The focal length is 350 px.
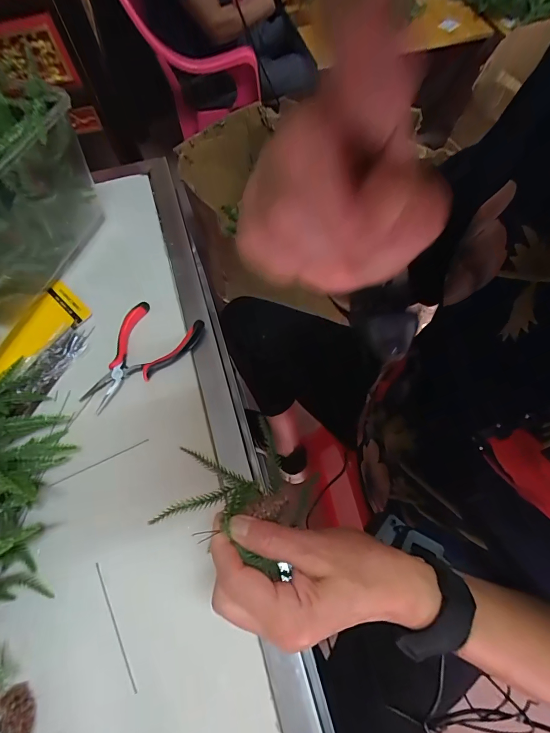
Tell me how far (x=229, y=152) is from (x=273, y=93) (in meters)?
0.332

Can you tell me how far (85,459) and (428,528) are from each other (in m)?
0.336

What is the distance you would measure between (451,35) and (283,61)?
0.527 m

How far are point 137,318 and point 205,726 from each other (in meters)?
0.370

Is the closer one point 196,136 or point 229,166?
point 196,136

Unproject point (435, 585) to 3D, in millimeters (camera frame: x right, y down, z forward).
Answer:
(103, 142, 227)

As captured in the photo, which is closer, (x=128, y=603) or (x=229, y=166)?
(x=128, y=603)

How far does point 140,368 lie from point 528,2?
1.620 m

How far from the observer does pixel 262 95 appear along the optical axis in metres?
1.147

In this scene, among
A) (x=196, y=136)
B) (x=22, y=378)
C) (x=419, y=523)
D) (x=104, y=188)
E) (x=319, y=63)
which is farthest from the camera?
(x=319, y=63)

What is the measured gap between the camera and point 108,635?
28.9 cm

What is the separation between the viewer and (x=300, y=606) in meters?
0.202

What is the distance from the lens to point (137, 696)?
0.272 metres

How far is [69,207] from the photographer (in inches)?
16.71

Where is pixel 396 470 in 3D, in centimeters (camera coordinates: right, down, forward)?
(11.9, 10.2, 34.3)

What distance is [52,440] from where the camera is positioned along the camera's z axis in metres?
0.352

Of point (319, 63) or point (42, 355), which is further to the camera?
point (319, 63)

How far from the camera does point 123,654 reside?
11.18 inches

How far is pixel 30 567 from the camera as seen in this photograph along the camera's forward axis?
30.8 cm

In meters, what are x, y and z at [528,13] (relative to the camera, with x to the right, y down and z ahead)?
(0.782, -1.087, 1.080)

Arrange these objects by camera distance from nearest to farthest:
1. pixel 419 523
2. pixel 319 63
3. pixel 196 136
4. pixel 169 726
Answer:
pixel 169 726 → pixel 419 523 → pixel 196 136 → pixel 319 63

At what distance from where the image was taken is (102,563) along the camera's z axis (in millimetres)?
309

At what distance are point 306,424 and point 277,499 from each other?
56.8cm
